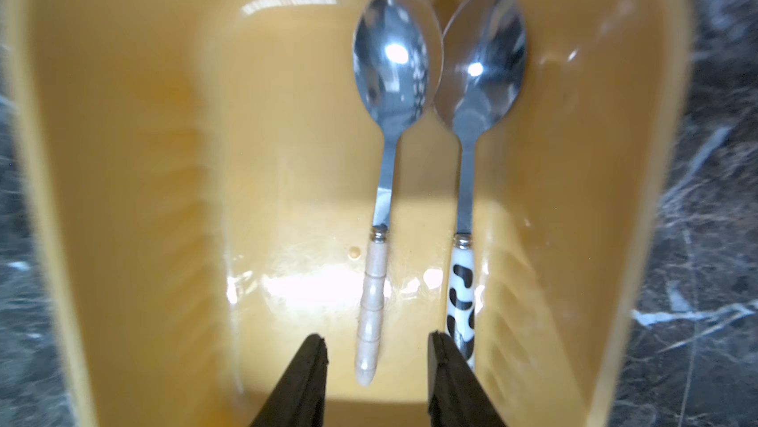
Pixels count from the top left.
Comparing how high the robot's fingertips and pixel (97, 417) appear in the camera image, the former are higher.
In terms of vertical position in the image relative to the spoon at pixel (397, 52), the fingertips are further down.
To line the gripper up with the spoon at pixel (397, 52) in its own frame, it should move 0.3 in to the right and 3.0 in up.
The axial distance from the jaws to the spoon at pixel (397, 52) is 2.0 in.
